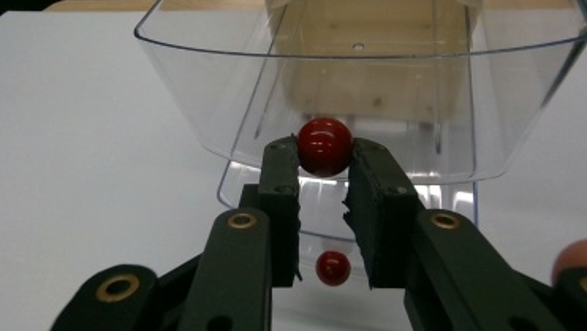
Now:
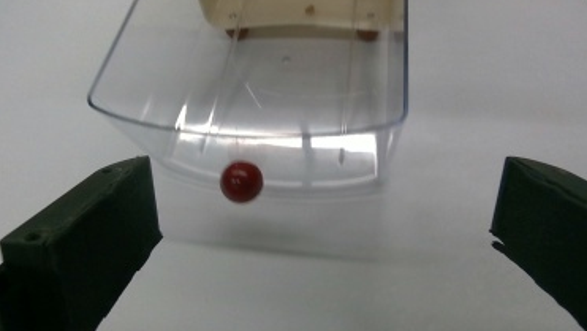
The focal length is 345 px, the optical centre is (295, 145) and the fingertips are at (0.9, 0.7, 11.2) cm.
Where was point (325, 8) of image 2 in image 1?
[390, 101]
